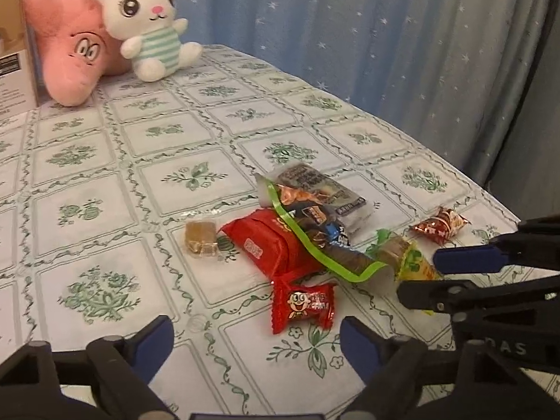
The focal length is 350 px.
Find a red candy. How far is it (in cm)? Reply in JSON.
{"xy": [295, 303], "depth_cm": 18.4}
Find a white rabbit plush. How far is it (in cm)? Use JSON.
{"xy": [139, 11], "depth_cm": 37.6}
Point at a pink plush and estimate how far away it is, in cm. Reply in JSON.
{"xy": [77, 51], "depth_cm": 38.6}
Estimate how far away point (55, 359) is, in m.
0.084
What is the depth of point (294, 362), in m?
0.177
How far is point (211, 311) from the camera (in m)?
0.198
